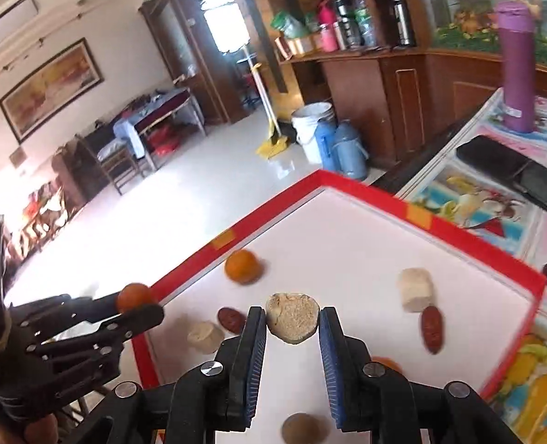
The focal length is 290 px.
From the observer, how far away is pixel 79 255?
7.946 ft

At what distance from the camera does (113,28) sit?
11.418ft

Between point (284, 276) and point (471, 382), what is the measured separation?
0.176 metres

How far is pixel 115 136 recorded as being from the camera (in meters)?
3.705

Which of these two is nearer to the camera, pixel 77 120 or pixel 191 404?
pixel 191 404

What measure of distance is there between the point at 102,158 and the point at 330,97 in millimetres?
2689

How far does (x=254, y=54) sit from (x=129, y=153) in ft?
6.673

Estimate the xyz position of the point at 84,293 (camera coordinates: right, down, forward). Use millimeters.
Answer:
(-1506, 533, 1841)

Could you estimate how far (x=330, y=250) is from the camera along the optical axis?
25.4 centimetres

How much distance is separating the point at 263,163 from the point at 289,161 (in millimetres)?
239

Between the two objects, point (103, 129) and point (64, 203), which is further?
point (103, 129)

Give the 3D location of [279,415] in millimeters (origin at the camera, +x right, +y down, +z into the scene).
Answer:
(2, 125, 154)

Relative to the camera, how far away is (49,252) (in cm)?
293.6

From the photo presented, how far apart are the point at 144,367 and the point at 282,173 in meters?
1.940

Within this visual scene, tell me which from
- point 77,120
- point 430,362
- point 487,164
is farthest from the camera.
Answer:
point 77,120

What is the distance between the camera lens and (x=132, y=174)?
3.496 metres

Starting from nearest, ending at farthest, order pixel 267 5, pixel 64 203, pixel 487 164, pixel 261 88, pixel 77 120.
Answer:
pixel 487 164 < pixel 267 5 < pixel 261 88 < pixel 64 203 < pixel 77 120

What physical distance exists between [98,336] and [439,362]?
216 millimetres

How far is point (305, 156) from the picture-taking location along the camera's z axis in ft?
7.137

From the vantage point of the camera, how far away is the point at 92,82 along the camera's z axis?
3736mm

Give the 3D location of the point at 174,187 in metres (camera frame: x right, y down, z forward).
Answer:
(-0.972, -0.347, 2.655)

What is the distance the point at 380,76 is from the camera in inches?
48.56

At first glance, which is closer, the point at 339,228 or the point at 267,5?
the point at 339,228
